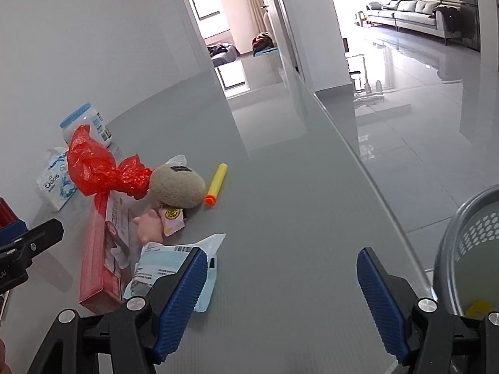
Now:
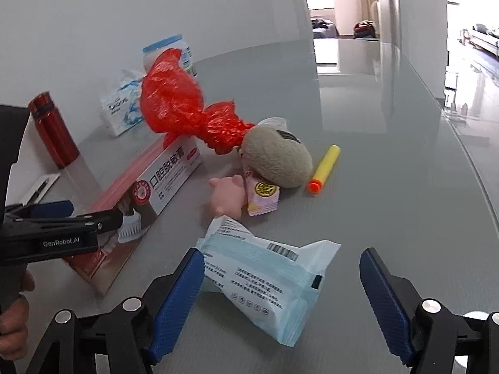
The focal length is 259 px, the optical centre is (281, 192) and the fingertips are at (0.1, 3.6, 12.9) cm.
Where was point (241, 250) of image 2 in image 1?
[159, 258]
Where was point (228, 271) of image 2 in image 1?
[153, 273]
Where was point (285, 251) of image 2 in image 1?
[189, 248]
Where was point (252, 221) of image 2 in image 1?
[171, 239]
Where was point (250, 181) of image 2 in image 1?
[162, 211]
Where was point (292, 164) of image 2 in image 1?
[186, 189]
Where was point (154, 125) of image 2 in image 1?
[84, 188]
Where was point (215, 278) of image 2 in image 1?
[147, 282]
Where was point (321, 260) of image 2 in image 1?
[213, 248]
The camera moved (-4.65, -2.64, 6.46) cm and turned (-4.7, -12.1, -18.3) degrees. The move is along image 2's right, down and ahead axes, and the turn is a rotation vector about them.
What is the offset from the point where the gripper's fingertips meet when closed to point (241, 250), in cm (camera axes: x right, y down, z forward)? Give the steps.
Match in image 1: (159, 258)
Lens distortion: large, but it has little effect on this depth
With the camera's turn undone = (159, 258) rotated by (4.7, 12.1, 18.3) degrees = (211, 202)
Disparity in y = 202 - 250 = -48 px
Pixels from centre = 202 - 192 = 10 px
Depth = (focal length * move down - pixels from centre * move ahead) / disparity = (259 * (-2.64) - 10 * 6.46) / (-48) = (-683.76 - 64.6) / (-48) = -748.36 / (-48) = 15.6 cm
Right of the camera = (x - centre x) * depth / focal length = (241 - 281) * 15.6 / 259 = -2.4 cm
Down from the camera = (y - centre y) * depth / focal length = (250 - 192) * 15.6 / 259 = 3.5 cm
Offset = (right, down, depth) - fingertips = (-2.4, 3.5, 15.6) - (0.1, 3.6, 12.9) = (-2.5, -0.1, 2.7) cm
Between the fingers? no
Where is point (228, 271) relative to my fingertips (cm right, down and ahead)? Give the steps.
Match in image 1: (153, 273)
Lens distortion: large, but it has little effect on this depth
With the camera's turn undone = (153, 273) rotated by (4.7, 12.1, 18.3) degrees = (203, 213)
Disparity in y = 213 - 271 = -58 px
Pixels from centre = 213 - 192 = 21 px
Depth = (focal length * move down - pixels from centre * move ahead) / disparity = (259 * (-2.64) - 21 * 6.46) / (-58) = (-683.76 - 135.66) / (-58) = -819.42 / (-58) = 14.1 cm
Right of the camera ~ -3.0 cm
Down from the camera ~ 4.5 cm
Offset = (right, down, depth) - fingertips = (-3.0, 4.5, 14.1) - (0.1, 3.6, 12.9) = (-3.1, 0.9, 1.2) cm
Between the fingers? maybe
